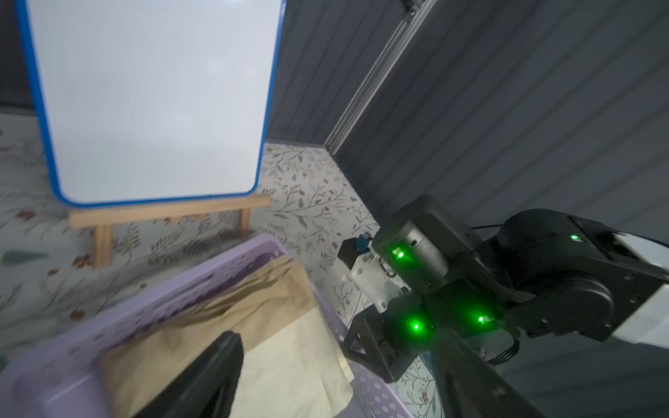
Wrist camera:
Which is farther away in this picture, the spot at pixel <463, 19> or the spot at pixel <92, 274>?
The spot at pixel <463, 19>
From the camera's point of view, is the spot at pixel <407, 330> more than 40 cm away? True or false?
False
how far away is the spot at pixel <188, 38> from the spot at pixel <407, 330>
No need to be exact.
About 35 cm
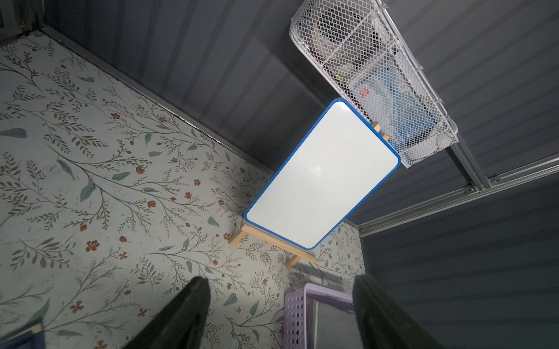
Which is farther away in this picture, the spot at pixel <146, 316> or the spot at pixel <177, 301>?
The spot at pixel <146, 316>
From the camera's point of view, is the spot at pixel <273, 53> more than 90 cm away? True or false?
False
how far away is the spot at pixel <157, 144> from the spot at pixel <278, 181>
No need to be exact.
About 30 cm
